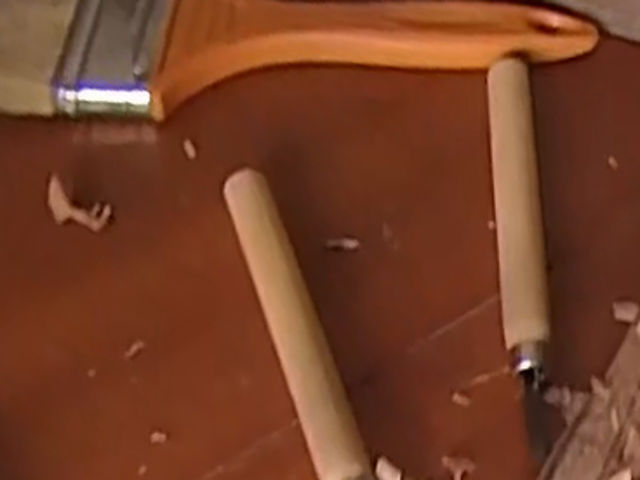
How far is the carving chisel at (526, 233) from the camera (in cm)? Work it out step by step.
Opposite edges: (506, 58), (537, 462)
True span ≈ 10.5 cm
Apparent span = sqrt((537 - 506)^2 + (462 - 58)^2) = 405 px
Focal length ≈ 1070 px
Depth = focal length * true span / apparent span = 1070 * 10.5 / 405 = 27.7 cm
